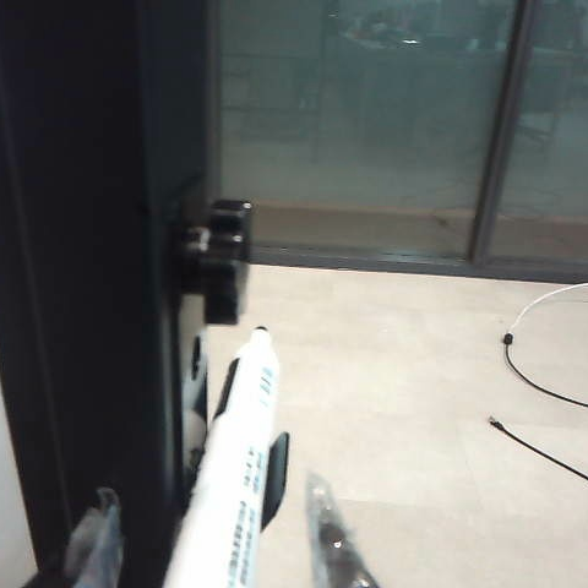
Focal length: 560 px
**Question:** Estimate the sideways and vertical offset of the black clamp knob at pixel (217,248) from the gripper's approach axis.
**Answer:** Right: 0.1 cm / up: 4.2 cm.

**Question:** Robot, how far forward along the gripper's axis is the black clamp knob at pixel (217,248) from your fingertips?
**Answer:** Around 1.7 cm.

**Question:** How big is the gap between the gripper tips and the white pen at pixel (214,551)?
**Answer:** Around 0.7 cm.

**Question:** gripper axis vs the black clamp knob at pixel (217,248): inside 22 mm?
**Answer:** No.

